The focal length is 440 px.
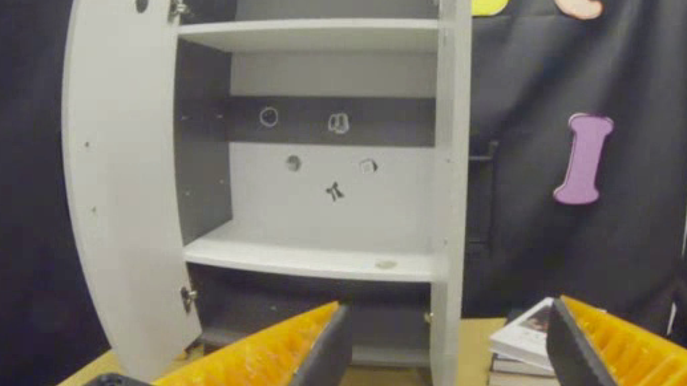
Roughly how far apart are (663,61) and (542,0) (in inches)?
17.36

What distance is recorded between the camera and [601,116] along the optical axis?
1.044m

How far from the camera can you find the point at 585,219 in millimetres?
1119

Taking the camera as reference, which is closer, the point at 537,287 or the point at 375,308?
the point at 375,308

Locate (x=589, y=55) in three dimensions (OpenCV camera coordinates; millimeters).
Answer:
(712, -454, 1023)

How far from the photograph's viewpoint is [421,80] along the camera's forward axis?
856mm

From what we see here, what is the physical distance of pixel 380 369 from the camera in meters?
0.896

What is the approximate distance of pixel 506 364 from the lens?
0.802 metres

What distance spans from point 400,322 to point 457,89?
0.678 m

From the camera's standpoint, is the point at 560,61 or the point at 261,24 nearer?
the point at 261,24

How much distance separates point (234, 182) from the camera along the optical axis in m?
0.997

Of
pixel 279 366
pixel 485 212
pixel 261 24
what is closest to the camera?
pixel 279 366

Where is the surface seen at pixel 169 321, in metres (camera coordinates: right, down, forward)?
(-0.336, 0.277, 0.715)

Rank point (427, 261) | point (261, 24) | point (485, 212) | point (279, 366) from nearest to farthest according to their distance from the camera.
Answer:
1. point (279, 366)
2. point (261, 24)
3. point (427, 261)
4. point (485, 212)

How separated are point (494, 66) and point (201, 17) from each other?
80.3cm

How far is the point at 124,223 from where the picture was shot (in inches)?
23.91

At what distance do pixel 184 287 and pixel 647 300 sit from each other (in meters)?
1.359

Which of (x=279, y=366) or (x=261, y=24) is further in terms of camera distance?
(x=261, y=24)

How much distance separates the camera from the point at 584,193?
110.4 cm

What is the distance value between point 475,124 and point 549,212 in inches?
14.93

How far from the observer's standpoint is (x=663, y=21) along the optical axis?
2.993ft

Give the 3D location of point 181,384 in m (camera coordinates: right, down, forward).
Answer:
(-0.046, 0.058, 0.097)

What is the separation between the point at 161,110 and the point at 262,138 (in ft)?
1.046
